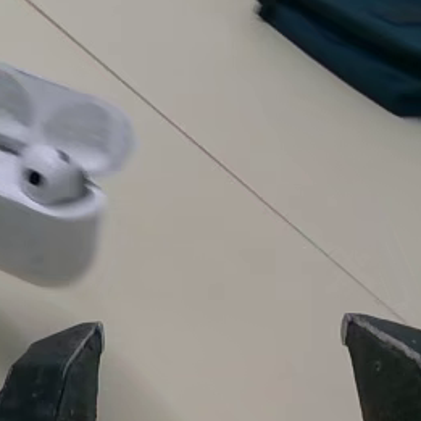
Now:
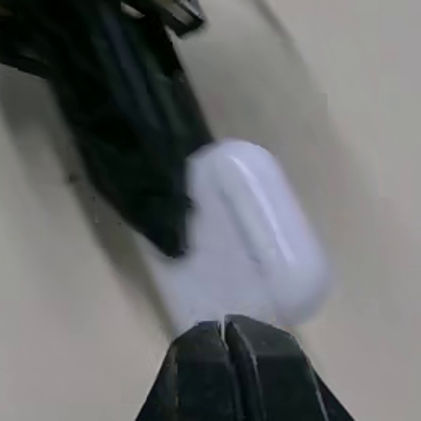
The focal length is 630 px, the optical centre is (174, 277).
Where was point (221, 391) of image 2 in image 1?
on the gripper
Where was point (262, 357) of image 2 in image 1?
on the gripper
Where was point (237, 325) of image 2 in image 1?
on the gripper
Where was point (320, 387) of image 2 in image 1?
on the gripper
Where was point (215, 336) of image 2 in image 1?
on the gripper
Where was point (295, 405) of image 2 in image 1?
on the gripper
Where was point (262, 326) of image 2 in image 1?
on the gripper
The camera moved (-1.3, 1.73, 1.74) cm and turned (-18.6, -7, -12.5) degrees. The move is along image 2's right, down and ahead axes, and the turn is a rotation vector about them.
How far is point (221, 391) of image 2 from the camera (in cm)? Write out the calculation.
Same point in image 1: it moves with the camera, so can't triangulate
Depth ≈ 7.4 cm
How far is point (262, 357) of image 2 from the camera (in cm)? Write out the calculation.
Same point in image 1: it moves with the camera, so can't triangulate
Depth ≈ 7.6 cm
